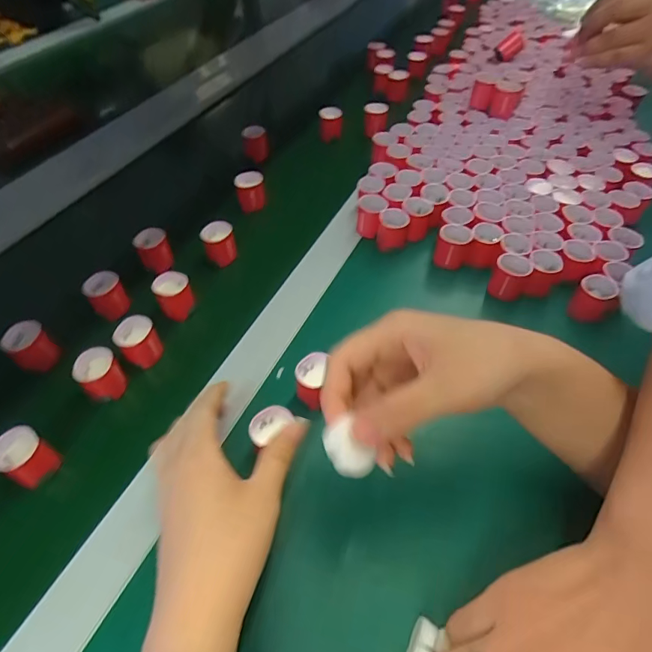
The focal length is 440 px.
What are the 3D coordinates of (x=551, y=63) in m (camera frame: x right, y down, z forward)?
(0.344, -0.400, 0.677)

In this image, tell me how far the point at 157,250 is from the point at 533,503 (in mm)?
397

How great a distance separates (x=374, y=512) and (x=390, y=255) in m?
0.258

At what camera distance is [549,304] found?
46.0cm

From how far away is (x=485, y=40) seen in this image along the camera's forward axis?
0.749 m

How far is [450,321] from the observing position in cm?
24.2

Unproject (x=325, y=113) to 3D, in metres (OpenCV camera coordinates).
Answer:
(-0.001, -0.293, 0.613)

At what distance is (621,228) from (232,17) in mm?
1307

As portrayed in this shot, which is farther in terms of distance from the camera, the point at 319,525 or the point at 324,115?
the point at 324,115

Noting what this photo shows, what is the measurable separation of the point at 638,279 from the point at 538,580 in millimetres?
168

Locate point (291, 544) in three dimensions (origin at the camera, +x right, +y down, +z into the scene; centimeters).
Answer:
(-2.3, 15.0, 30.5)

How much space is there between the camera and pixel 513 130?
22.10 inches

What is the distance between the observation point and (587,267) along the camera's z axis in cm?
41.2

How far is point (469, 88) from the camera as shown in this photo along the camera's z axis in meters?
0.608

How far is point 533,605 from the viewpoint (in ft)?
0.669

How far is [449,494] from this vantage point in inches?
12.80

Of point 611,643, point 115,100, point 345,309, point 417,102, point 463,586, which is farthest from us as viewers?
point 115,100

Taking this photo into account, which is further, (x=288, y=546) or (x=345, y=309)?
(x=345, y=309)

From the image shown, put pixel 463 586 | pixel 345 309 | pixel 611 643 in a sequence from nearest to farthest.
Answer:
1. pixel 611 643
2. pixel 463 586
3. pixel 345 309

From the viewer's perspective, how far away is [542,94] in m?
0.614

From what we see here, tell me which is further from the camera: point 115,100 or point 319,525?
point 115,100

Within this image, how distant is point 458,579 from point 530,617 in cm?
10.3

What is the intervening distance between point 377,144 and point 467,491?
0.409 metres
